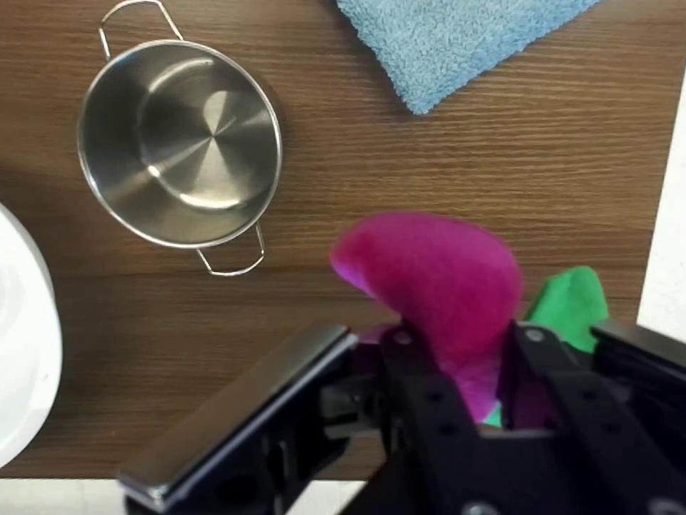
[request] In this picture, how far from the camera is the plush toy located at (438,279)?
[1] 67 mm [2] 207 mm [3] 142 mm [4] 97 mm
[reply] 3
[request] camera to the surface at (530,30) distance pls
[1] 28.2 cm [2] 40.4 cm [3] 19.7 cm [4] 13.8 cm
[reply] 1
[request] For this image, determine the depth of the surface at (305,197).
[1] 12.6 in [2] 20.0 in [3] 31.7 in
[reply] 1
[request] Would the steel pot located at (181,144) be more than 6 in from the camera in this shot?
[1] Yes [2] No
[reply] 1
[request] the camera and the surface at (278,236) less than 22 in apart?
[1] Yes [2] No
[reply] 1
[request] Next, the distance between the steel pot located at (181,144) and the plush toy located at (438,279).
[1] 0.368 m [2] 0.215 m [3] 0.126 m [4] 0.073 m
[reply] 2
